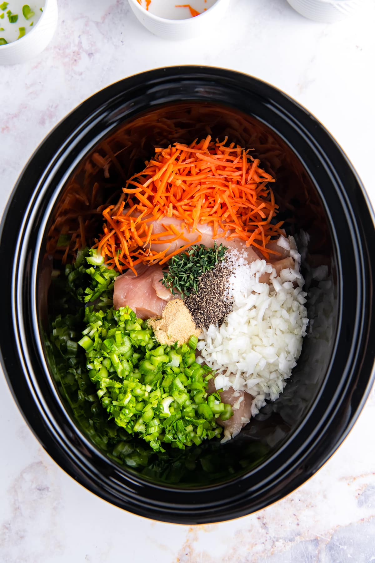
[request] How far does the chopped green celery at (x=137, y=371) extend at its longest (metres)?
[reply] 0.167 m
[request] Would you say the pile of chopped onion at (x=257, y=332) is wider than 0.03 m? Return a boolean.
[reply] true
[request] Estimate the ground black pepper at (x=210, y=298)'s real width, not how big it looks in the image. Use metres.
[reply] 0.033 m
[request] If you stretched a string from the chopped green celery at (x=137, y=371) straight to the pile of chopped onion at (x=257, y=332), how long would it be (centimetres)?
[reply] 9.6 cm
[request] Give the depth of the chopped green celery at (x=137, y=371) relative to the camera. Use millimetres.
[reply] 404 mm
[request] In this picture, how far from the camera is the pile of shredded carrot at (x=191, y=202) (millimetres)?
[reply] 417 mm
